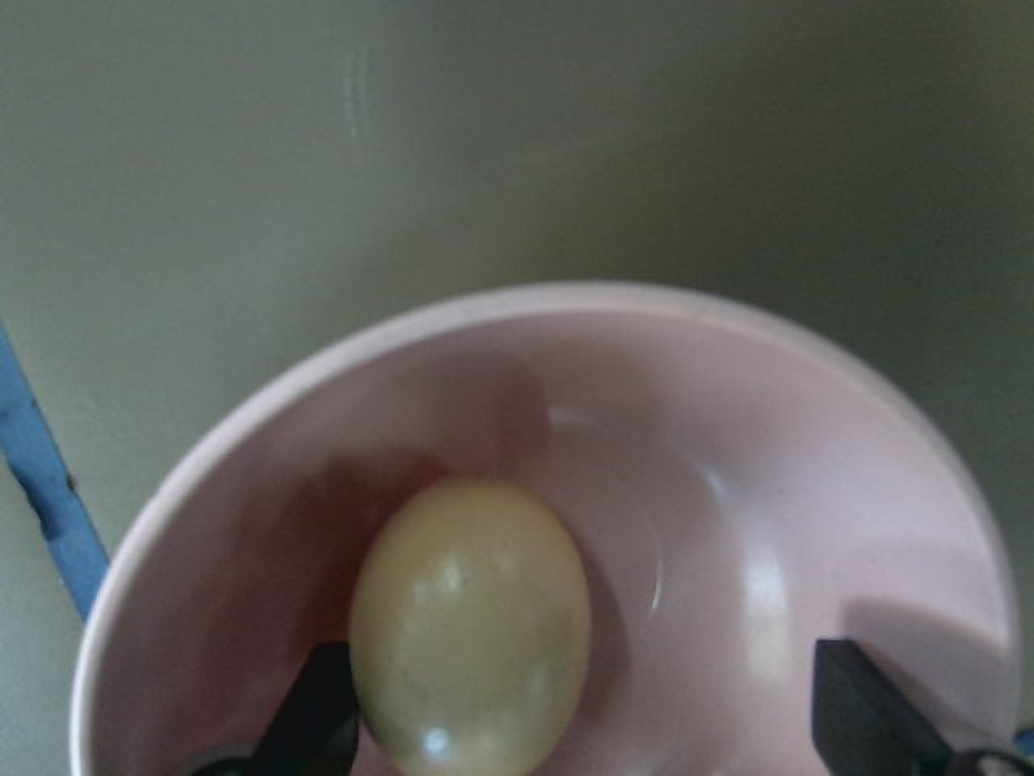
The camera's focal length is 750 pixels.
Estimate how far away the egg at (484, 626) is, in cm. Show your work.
True size ≈ 4.1 cm
Edge pixels: (349, 626), (588, 626)
Size in pixels = 588 − 349 = 239 px
Depth = focal length × true size / size in pixels = 750 × 4.1 / 239 = 12.9 cm
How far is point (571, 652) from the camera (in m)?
0.127
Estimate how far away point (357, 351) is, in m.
0.088
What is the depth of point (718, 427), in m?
0.131
